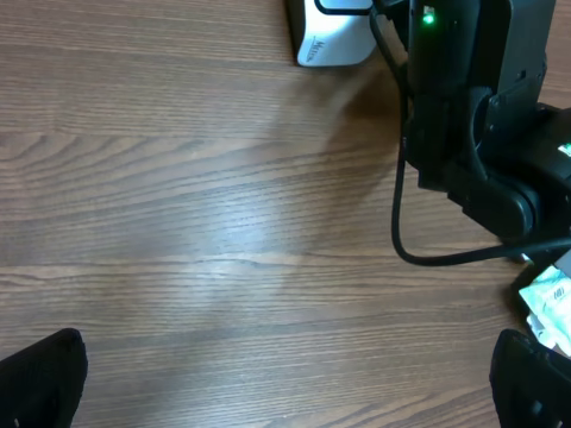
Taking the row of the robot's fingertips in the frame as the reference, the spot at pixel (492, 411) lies below it.
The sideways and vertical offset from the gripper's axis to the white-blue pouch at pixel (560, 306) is 29.6 cm right and 19.4 cm down.
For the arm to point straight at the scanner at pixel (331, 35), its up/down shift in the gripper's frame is 6.4 cm up.
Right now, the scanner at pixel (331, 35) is 37.7 cm from the gripper tips.
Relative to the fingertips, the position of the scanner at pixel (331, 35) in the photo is higher.
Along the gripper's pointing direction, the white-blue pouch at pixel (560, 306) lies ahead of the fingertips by 25.3 cm.
